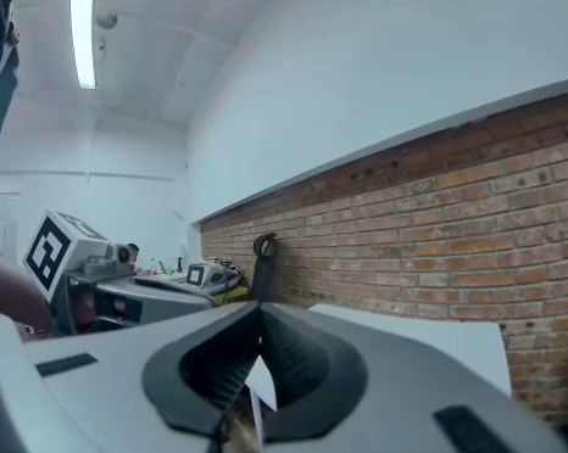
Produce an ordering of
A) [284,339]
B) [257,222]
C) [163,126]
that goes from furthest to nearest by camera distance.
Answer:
[163,126] > [257,222] > [284,339]

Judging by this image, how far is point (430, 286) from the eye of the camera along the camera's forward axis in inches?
22.69

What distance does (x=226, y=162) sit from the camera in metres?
1.44

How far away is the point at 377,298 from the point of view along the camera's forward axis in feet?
2.40

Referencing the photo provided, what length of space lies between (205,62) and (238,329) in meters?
2.45

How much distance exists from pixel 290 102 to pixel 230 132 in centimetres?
70.0

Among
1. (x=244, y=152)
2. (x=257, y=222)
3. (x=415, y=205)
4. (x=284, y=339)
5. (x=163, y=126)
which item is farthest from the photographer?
(x=163, y=126)

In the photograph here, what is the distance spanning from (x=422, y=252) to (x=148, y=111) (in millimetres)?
3258

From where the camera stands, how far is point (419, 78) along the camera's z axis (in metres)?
0.44

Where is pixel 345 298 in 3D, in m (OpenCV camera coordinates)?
(0.296, 0.347, 0.842)

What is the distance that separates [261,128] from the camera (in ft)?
3.54

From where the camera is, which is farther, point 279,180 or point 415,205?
point 279,180

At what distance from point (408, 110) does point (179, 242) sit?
2526 mm

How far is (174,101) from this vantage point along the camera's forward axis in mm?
1920

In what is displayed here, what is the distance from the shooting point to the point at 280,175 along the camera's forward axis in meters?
0.96

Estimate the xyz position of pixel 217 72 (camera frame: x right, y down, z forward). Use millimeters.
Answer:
(-740, -1781, 1646)

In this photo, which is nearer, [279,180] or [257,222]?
[279,180]

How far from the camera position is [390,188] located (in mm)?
689

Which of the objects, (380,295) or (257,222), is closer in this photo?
(380,295)

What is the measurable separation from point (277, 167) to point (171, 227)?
6.084 feet

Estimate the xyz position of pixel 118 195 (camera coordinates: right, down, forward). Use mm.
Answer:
(-1967, -353, 1703)

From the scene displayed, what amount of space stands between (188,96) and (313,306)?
106.70 inches

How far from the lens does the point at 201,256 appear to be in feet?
7.58
